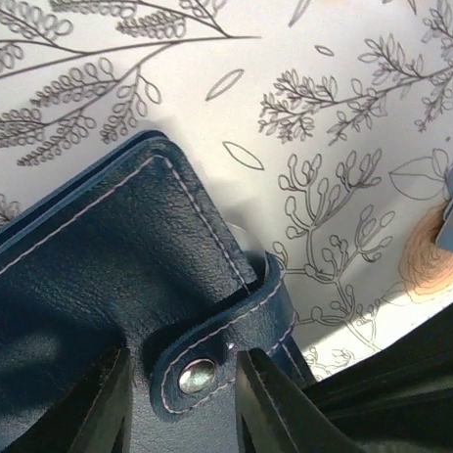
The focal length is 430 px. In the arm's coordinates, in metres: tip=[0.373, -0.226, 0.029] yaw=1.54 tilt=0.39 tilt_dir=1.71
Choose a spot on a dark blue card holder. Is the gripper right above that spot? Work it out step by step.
Dark blue card holder: at (115, 269)
Where the gripper would land: (180, 362)
Gap right in the image ≈ -0.013 m
Gap up in the image ≈ 0.025 m
Image right, in the arm's axes = (cos(yaw), sin(yaw)) = (cos(1.54), sin(1.54)) = (0.031, 1.000)
Image up, in the arm's axes = (-sin(yaw), cos(yaw)) = (-1.000, 0.031)
Move = gap right × image right + gap up × image up = -0.013 × (0.031, 1.000) + 0.025 × (-1.000, 0.031) = (-0.025, -0.012) m
New position = tip + move = (0.373, -0.226) + (-0.025, -0.012) = (0.348, -0.238) m
Length of the move = √((-0.025)² + (-0.012)²) = 0.028 m
Lined up (within 0.02 m)? 0.028 ≥ 0.02, so no
